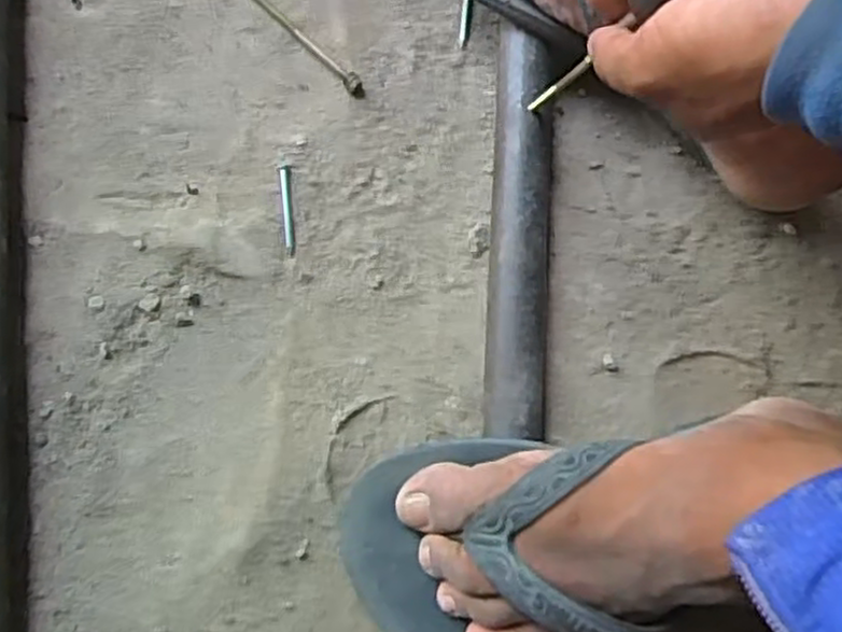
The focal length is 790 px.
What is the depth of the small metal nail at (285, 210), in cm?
44.2
